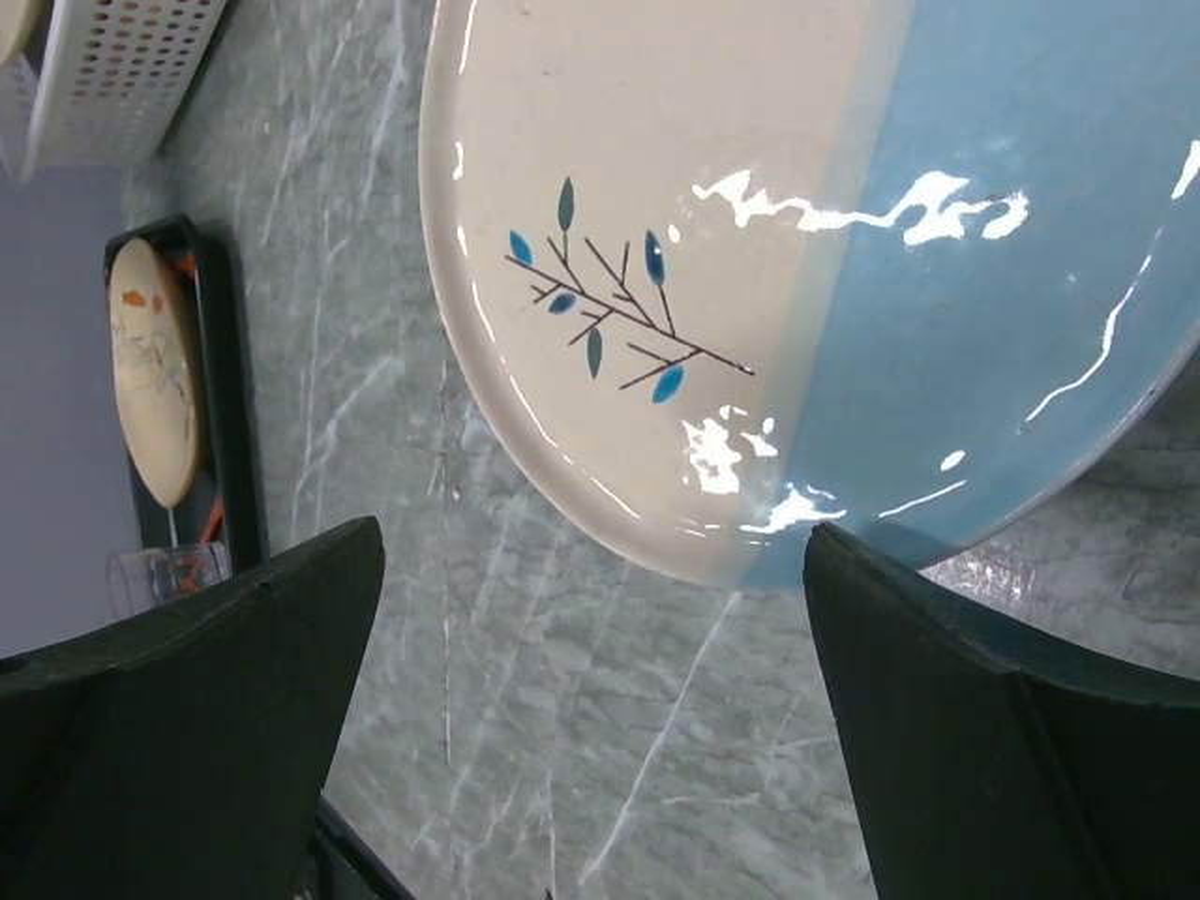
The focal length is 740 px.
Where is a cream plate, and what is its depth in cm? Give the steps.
Position in the image: (156, 370)
Opposite edges: (146, 244), (165, 507)
Apparent span = sqrt((165 - 146)**2 + (507 - 244)**2) = 264 px
Real span ~ 19.9 cm
Distance = focal length * real span / apparent span = 740 * 19.9 / 264 = 55.8 cm
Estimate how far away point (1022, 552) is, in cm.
17.2
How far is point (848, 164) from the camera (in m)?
0.141
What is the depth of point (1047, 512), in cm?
16.7
